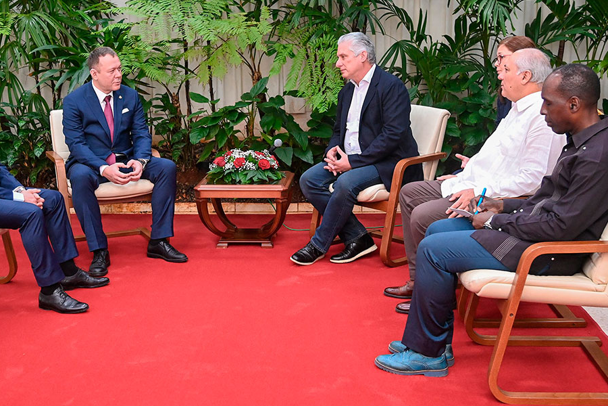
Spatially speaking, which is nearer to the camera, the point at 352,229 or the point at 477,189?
the point at 477,189

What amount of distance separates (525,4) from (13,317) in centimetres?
450

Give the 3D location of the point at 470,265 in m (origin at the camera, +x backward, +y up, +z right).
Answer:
(-2.71, -0.25, 0.67)

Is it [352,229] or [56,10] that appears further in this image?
[56,10]

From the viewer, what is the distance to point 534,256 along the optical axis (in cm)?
252

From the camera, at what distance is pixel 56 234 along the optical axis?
371 centimetres

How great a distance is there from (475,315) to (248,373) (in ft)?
4.05

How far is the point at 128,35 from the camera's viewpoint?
16.7 ft

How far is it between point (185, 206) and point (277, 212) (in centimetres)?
125

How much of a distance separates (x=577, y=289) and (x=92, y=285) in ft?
8.52

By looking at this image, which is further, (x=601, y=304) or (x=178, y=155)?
(x=178, y=155)

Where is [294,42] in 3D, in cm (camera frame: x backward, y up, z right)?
(-526, 127, -8)

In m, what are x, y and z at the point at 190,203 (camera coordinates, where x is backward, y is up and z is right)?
(-5.49, 0.00, -0.94)

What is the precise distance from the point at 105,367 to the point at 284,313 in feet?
3.14

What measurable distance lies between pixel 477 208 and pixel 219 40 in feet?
9.70

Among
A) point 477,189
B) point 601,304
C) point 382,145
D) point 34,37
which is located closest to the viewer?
point 601,304

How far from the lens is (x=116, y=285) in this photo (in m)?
3.88

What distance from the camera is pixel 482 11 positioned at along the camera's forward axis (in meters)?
4.76

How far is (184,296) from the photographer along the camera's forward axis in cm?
371

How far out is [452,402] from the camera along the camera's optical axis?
2630 mm

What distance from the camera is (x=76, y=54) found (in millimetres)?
5116

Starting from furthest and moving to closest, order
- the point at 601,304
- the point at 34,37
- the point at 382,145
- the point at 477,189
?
the point at 34,37
the point at 382,145
the point at 477,189
the point at 601,304

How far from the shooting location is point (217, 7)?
508cm
